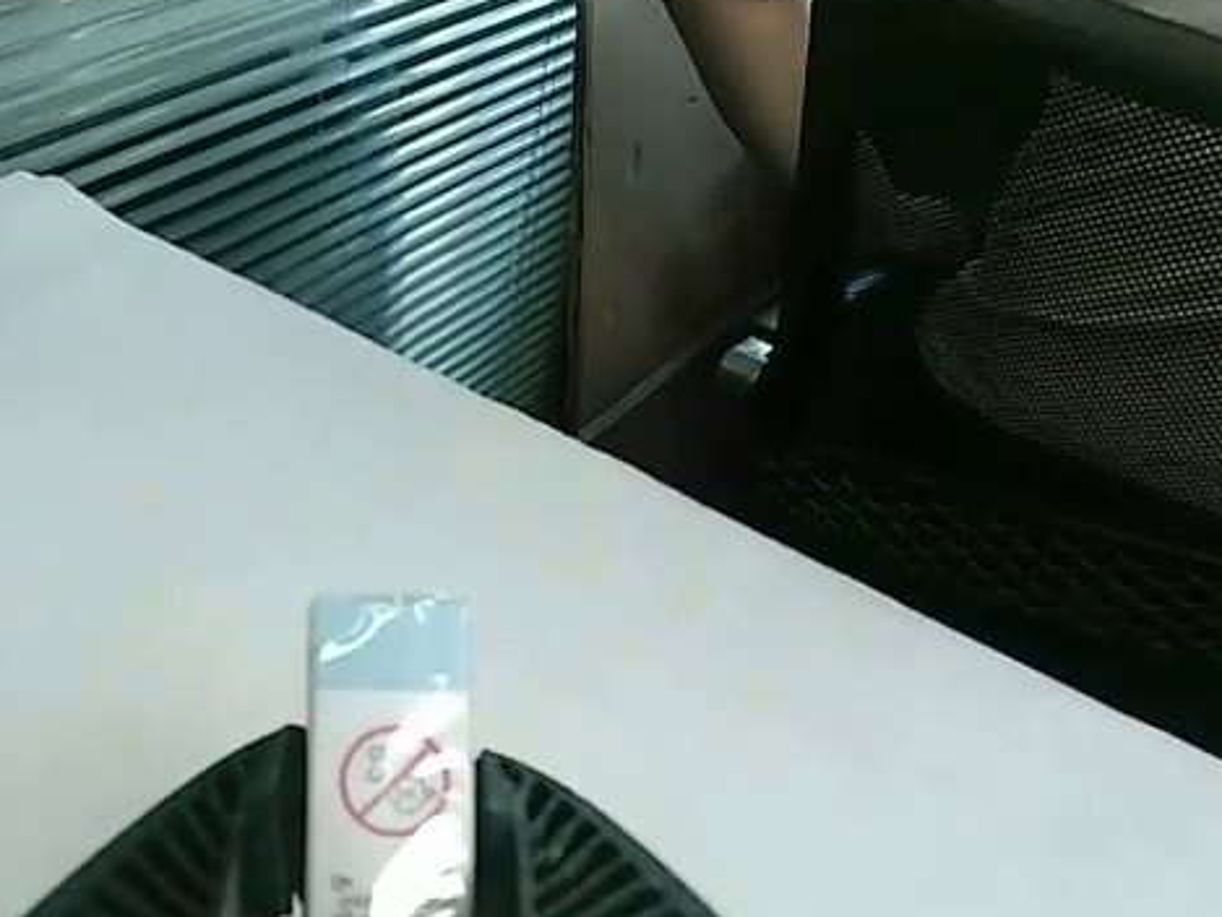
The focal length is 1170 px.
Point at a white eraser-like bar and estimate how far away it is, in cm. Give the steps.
Pixel: (392, 824)
Endpoints: (306, 902), (470, 902)
Size in the image = 470 - 306 = 164 px
Real size ≈ 1.8 cm
Depth = focal length · real size / size in the image = 1170 · 1.8 / 164 = 12.8 cm
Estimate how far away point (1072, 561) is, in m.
0.599
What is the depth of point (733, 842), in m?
0.397
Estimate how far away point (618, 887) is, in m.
0.110
